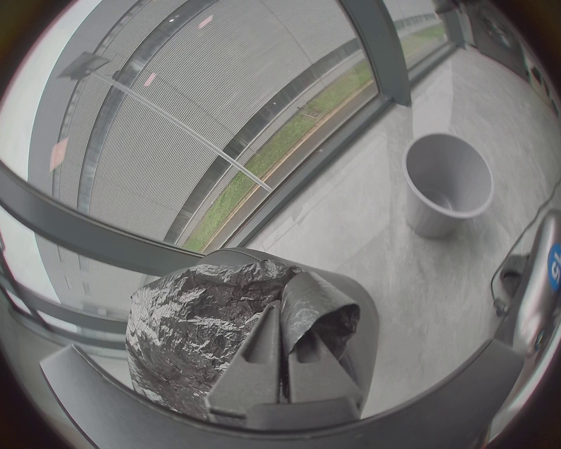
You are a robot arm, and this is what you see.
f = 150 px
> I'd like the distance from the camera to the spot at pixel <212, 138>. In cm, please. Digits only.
48.1
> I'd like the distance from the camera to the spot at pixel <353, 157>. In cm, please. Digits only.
61.2
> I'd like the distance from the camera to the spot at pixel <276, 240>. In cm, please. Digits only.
71.1
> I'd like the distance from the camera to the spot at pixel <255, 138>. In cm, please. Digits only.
55.2
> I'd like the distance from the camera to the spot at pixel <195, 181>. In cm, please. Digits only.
55.9
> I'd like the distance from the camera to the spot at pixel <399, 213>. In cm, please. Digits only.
43.8
